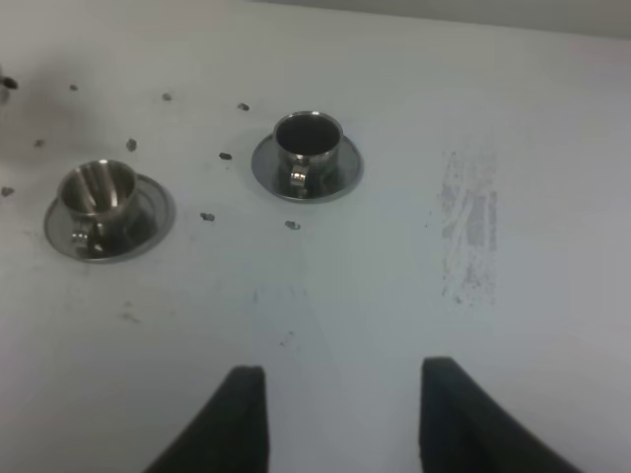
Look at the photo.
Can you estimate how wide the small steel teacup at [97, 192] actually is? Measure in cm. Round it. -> About 5cm across.
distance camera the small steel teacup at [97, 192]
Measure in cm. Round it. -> Roughly 47cm from the viewpoint.
